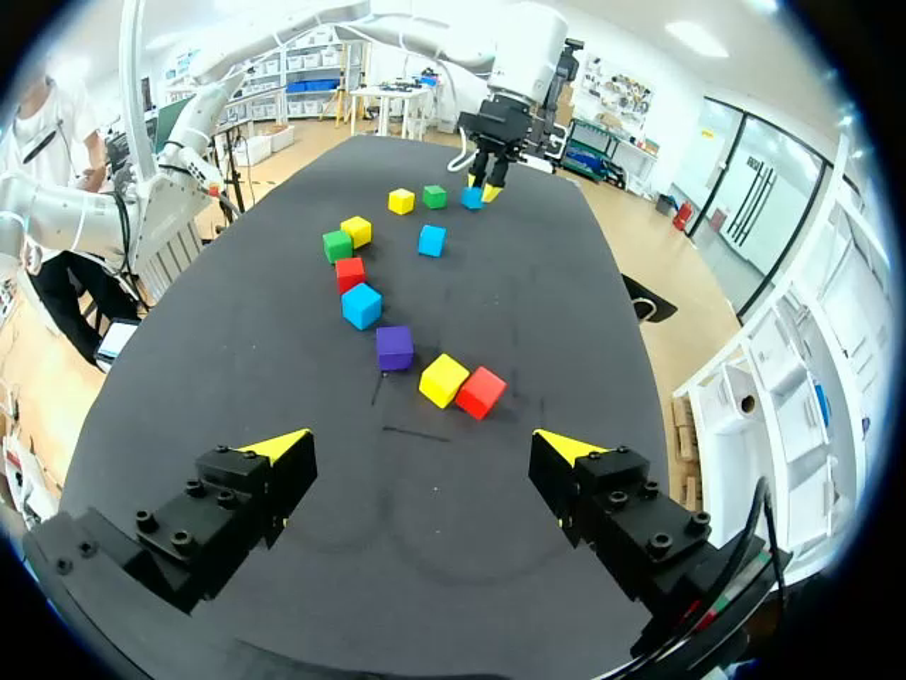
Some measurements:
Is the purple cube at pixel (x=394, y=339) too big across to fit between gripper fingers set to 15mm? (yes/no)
Yes
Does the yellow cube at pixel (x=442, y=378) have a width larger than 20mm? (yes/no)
Yes
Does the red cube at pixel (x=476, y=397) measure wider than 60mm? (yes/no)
No
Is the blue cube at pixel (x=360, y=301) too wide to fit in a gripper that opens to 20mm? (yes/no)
Yes
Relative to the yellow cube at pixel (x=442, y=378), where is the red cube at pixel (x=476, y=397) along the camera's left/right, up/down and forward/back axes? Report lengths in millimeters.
28 to the right; 15 down; 6 back
